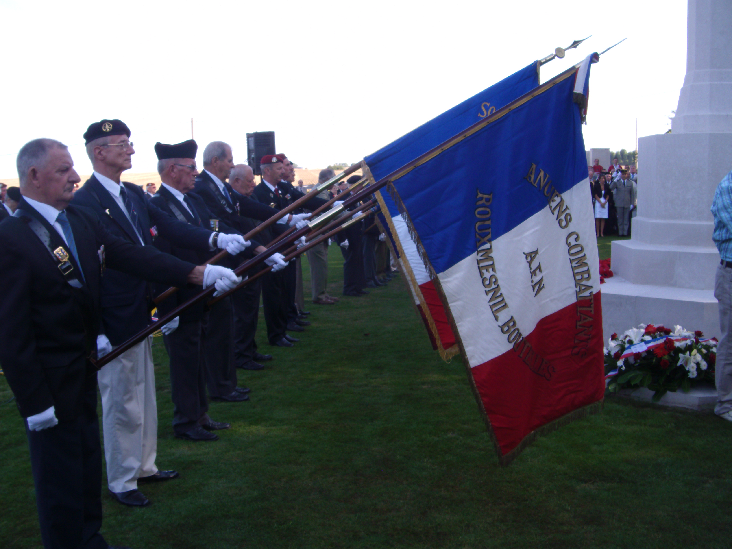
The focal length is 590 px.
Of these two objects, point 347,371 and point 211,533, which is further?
point 347,371

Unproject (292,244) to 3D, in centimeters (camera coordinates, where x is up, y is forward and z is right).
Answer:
(21, 418, -52)

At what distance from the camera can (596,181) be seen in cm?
1873

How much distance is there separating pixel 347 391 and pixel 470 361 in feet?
9.38

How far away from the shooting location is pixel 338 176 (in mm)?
4227

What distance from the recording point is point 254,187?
6.91 m

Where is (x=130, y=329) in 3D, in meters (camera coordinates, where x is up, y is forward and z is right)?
(-0.33, 3.53, -1.40)

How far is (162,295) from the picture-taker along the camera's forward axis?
12.6ft

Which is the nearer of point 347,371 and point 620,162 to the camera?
point 347,371

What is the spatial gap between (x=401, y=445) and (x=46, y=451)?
241 cm

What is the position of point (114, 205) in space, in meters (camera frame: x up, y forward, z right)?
(0.41, 3.51, -1.49)

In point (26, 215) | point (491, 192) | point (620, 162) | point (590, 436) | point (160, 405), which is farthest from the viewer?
point (620, 162)

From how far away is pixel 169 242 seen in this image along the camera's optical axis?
4.46 meters

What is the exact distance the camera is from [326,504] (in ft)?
11.4

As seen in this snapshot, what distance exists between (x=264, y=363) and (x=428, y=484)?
11.5 ft

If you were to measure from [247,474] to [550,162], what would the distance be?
2735 mm

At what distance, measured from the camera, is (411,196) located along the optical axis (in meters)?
2.95

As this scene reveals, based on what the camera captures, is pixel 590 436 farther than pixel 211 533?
Yes

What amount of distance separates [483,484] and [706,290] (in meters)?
3.65

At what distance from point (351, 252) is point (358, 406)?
6.60 metres

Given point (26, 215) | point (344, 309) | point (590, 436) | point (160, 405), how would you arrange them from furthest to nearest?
point (344, 309)
point (160, 405)
point (590, 436)
point (26, 215)

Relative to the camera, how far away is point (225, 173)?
563 centimetres

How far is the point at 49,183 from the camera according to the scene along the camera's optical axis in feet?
8.68
